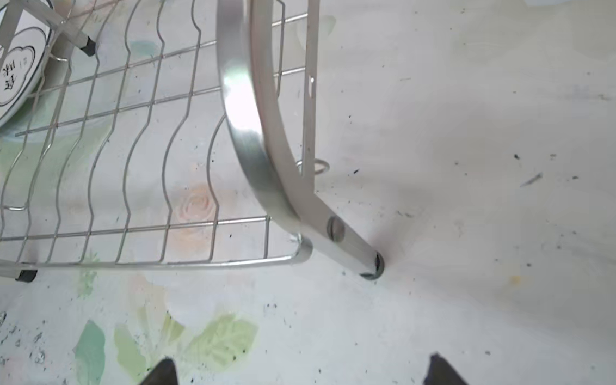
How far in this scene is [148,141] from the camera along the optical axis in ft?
1.04

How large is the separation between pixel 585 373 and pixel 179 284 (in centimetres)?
23.4

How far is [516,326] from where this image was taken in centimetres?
18.2

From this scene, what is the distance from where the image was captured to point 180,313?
10.08 inches

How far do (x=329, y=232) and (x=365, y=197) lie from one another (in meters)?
0.10

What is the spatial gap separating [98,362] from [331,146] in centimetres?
22.3

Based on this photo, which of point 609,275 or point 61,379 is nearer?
point 609,275

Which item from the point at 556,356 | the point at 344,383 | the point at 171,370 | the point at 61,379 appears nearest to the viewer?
the point at 171,370

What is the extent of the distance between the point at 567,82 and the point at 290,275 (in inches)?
7.48

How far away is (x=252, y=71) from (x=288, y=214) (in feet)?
0.14

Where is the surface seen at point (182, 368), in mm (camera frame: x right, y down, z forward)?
(-83, 107, 244)

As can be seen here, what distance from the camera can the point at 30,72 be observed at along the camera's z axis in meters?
0.42

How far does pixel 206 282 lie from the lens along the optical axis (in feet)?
0.84

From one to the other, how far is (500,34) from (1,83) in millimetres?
554

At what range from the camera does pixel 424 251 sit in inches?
8.15

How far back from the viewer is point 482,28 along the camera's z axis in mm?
229

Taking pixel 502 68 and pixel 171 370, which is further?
pixel 502 68

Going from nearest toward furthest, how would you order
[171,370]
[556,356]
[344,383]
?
[171,370] → [556,356] → [344,383]

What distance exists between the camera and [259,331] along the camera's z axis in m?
0.23

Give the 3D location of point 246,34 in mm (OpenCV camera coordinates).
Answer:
(-17, -40, 96)

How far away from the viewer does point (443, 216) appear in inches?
8.18

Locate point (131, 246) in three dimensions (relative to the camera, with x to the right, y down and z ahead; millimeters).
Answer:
(-140, 39, 291)
